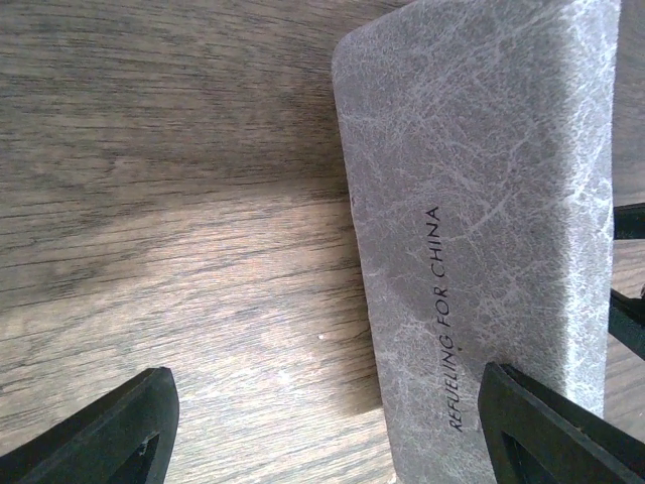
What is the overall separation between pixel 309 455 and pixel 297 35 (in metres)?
0.161

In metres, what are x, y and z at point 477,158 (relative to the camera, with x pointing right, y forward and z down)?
(0.032, 0.083, -0.018)

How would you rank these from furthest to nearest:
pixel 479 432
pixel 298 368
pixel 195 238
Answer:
pixel 298 368 > pixel 195 238 > pixel 479 432

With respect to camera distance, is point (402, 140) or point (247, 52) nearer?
point (402, 140)

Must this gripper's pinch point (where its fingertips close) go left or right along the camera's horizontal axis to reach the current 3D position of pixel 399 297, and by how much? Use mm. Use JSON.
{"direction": "right", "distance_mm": 21}

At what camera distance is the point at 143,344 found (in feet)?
0.418

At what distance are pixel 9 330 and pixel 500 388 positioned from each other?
13.0cm

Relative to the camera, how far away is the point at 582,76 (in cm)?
6.7

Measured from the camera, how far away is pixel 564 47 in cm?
6.6

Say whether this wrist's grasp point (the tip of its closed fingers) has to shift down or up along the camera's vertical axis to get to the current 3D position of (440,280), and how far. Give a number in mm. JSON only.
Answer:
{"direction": "up", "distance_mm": 26}

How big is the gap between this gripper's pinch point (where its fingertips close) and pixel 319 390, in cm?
7.0

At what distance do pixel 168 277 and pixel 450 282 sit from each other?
86mm

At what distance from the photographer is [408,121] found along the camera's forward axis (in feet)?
0.307

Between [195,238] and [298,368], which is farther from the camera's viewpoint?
[298,368]

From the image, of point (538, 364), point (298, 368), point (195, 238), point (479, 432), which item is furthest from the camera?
point (298, 368)

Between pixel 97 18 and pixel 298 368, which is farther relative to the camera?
pixel 298 368

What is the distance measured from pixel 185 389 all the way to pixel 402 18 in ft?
0.426

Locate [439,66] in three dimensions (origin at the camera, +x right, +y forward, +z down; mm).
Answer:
(24, 83, -38)

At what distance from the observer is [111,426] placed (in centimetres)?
6.8

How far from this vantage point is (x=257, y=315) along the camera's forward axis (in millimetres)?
142

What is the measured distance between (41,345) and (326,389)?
3.95 inches

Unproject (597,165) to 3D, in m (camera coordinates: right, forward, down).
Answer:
(0.050, 0.072, -0.015)

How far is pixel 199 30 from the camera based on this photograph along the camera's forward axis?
0.380 feet

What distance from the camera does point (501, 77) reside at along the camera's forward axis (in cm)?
7.4

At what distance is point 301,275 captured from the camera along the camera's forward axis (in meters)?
0.146

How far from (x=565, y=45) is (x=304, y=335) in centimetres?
12.0

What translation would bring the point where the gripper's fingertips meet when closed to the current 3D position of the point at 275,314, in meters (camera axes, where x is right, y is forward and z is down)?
(-0.019, 0.050, -0.010)
